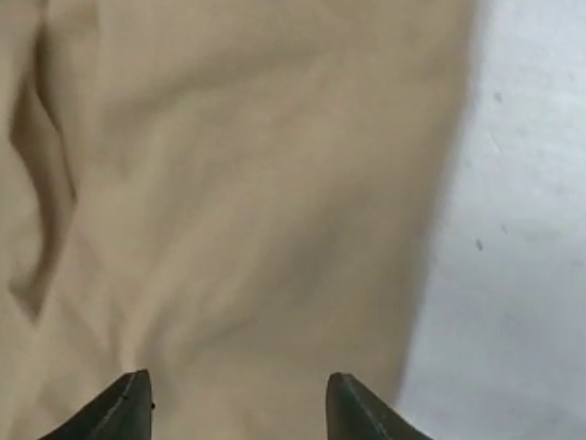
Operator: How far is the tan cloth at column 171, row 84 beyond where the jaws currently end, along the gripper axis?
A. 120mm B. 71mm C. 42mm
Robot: A
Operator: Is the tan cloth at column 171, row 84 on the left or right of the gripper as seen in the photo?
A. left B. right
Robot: A
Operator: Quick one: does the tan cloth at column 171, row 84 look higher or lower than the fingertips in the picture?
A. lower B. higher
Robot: B
